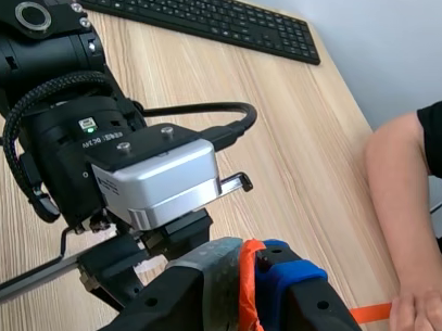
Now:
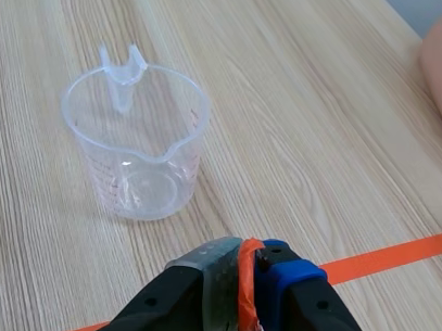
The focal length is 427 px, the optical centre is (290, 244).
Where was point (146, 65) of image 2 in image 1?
hidden
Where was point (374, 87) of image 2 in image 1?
[325, 172]
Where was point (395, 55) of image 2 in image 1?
[348, 145]
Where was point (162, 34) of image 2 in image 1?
[157, 99]
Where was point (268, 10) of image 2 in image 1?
[250, 87]
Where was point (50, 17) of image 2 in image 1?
hidden
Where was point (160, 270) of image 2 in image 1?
hidden
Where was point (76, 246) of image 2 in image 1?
[68, 287]
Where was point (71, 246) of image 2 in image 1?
[63, 287]
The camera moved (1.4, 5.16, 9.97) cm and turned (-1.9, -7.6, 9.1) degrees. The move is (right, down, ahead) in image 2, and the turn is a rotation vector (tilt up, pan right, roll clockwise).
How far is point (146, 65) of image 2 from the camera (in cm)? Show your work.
In image 1: hidden, so can't triangulate
Estimated depth ~ 30.5 cm
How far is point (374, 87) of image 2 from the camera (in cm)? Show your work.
In image 1: (325, 172)
Lens distortion: small
Without the rotation = (325, 172) rotated by (1.9, 7.6, -9.1) degrees = (370, 147)
Parallax in y = 147 - 87 = 60 px
Pixels from centre = 147 - 244 = -97 px
Depth = (focal length * move down - pixels from centre * move ahead) / parallax = (427 * 5.16 - (-97) * 9.97) / 60 = (2203.32 - (-967.09)) / 60 = 3170.41 / 60 = 52.8 cm
